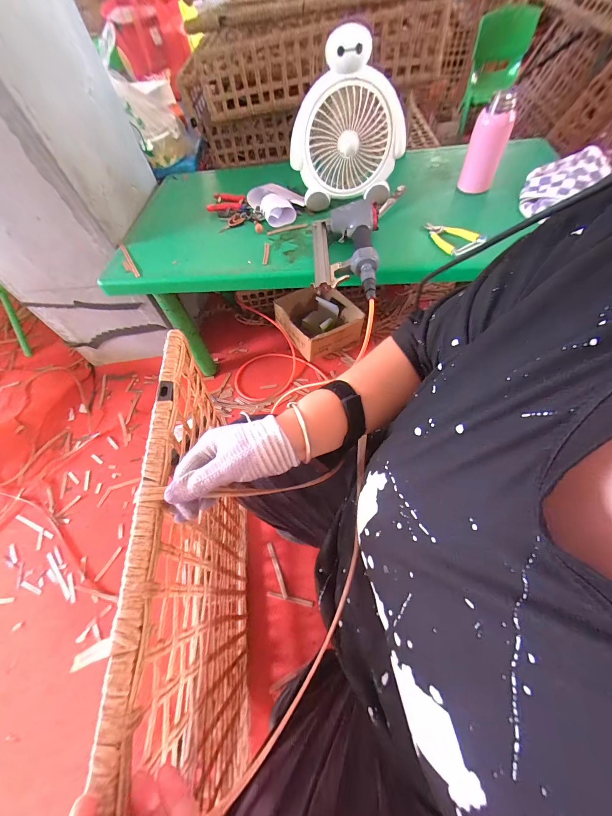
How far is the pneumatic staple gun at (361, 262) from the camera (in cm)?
59.5
